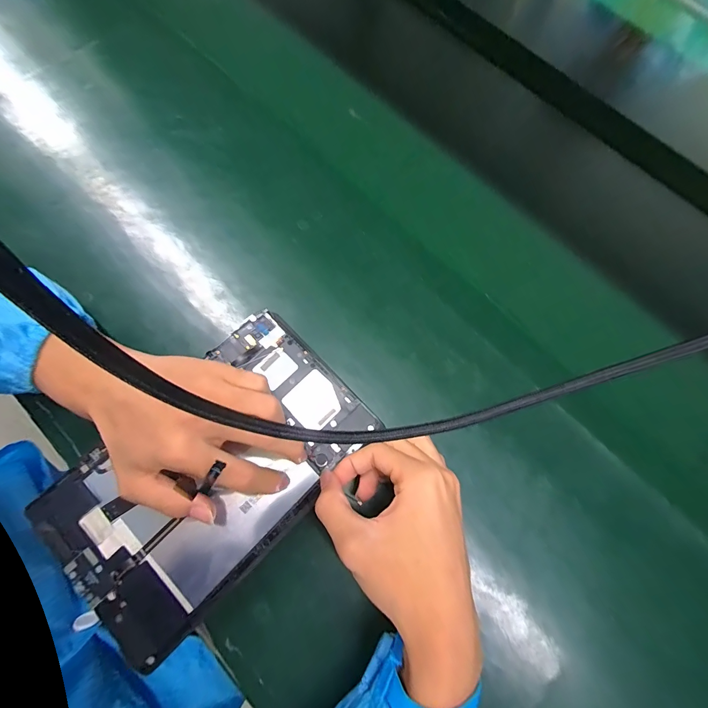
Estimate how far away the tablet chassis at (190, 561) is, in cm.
28.3
